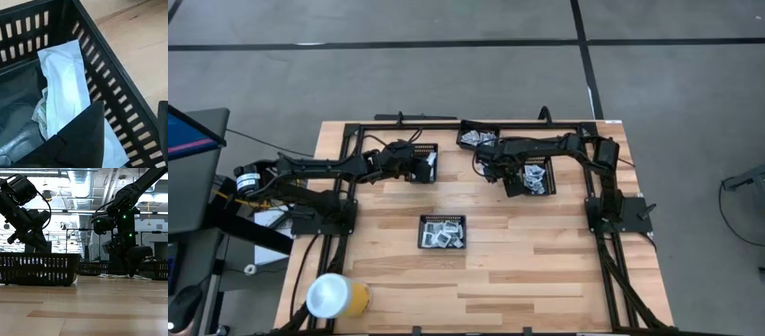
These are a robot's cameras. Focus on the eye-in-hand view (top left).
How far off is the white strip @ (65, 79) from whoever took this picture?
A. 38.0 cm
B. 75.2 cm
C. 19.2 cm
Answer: C.
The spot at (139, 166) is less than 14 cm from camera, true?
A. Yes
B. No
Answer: B.
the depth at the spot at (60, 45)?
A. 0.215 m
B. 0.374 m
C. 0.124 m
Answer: A.
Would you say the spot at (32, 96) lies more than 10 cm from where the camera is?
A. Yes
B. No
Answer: A.
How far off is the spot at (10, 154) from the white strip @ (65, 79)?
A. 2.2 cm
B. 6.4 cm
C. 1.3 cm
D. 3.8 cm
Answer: B.
